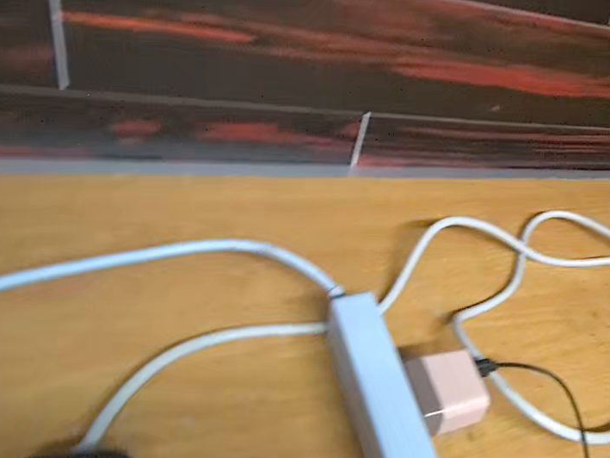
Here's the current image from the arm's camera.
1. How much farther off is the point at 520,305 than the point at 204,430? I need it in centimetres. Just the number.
9.7
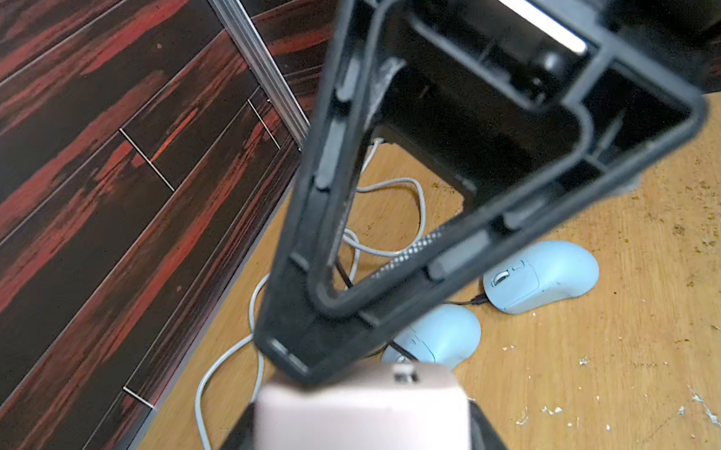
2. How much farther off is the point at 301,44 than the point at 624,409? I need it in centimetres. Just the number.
34.2
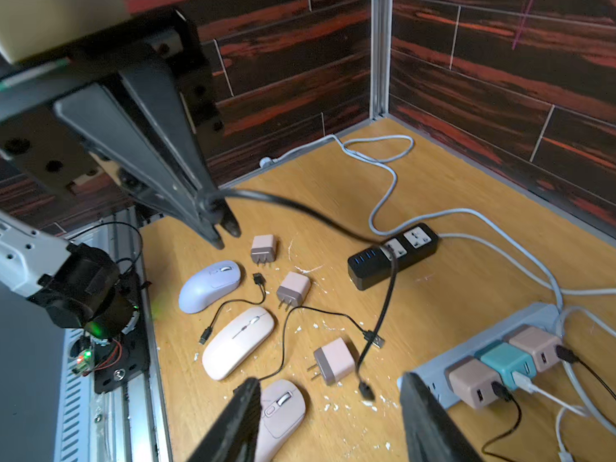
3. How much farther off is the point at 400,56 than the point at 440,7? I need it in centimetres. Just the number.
15.7
